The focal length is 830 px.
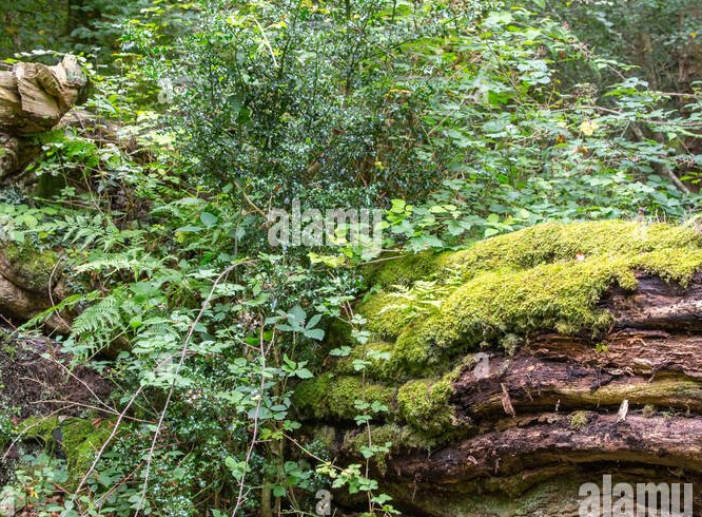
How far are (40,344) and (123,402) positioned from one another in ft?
5.08

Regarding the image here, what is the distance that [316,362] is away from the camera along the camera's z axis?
17.0ft

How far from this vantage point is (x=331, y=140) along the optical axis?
536 centimetres

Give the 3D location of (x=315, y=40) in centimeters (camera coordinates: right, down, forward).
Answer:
(-22, -136, 525)

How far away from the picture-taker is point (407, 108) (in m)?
5.62

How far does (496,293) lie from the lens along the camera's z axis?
4.47m

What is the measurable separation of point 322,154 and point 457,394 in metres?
1.81

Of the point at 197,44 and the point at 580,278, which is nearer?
the point at 580,278

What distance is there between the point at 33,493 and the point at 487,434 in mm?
2593

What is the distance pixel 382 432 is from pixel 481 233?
158 cm

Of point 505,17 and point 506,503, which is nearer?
point 506,503

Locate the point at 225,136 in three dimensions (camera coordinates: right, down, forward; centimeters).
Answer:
(-80, -77, 525)

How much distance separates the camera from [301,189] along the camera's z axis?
17.1 feet

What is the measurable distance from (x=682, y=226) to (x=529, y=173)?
2.05 metres

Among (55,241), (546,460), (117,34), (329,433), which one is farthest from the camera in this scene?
(117,34)

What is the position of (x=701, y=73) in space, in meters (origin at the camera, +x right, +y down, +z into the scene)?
(5.07, -2.67, 12.32)

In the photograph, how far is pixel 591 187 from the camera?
19.5 ft

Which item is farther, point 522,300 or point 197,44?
point 197,44

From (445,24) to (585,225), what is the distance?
205 cm

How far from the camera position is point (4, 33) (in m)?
11.9

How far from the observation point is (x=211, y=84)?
5.19 meters

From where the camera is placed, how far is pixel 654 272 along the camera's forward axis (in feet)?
13.3

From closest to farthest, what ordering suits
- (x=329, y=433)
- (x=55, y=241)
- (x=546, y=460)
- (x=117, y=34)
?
(x=546, y=460)
(x=329, y=433)
(x=55, y=241)
(x=117, y=34)
